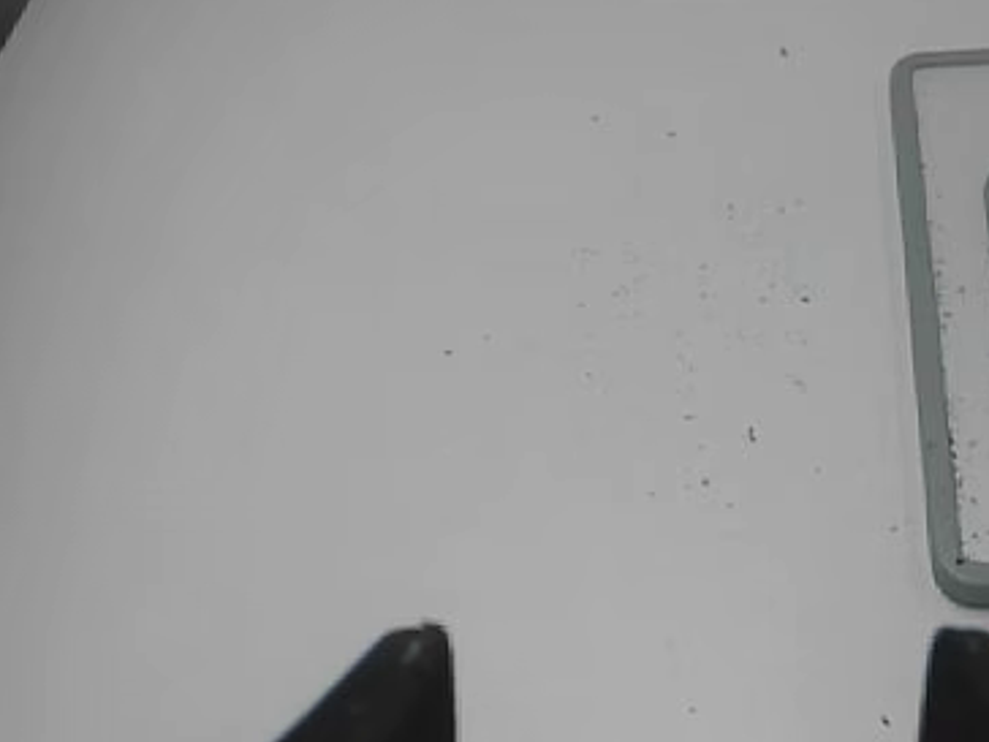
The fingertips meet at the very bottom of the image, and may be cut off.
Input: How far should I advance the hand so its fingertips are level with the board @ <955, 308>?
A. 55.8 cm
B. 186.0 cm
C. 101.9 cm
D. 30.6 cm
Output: D
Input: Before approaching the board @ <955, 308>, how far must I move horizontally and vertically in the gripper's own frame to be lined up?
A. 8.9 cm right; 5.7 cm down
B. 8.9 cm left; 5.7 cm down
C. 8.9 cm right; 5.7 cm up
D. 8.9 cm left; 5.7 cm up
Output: A
